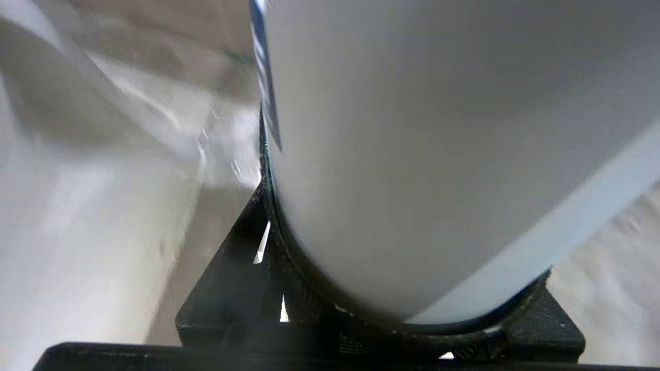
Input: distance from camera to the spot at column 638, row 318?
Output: 15.8 inches
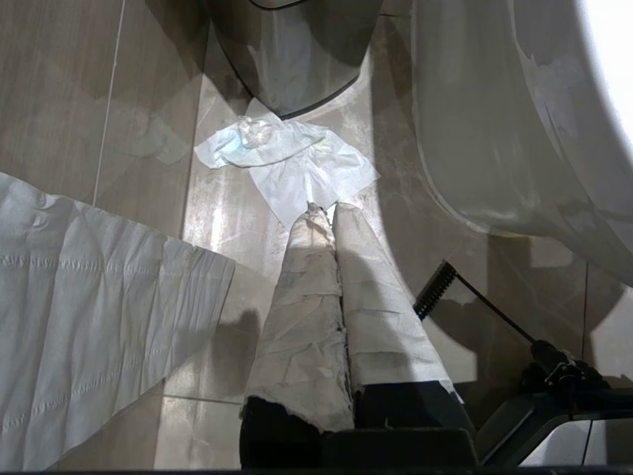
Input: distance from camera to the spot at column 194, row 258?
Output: 13.6 inches
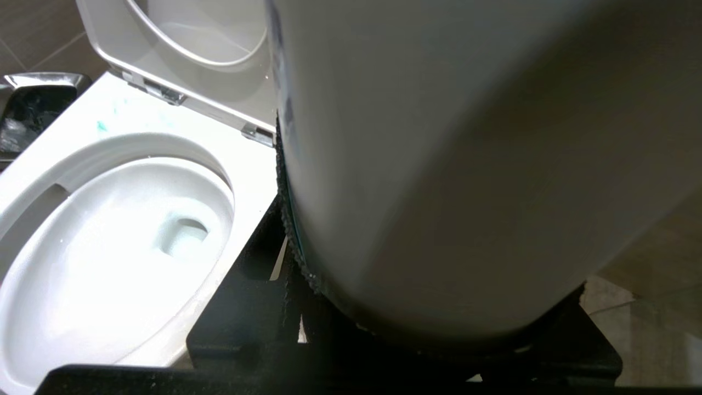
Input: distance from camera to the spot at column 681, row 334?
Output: 35.5 inches
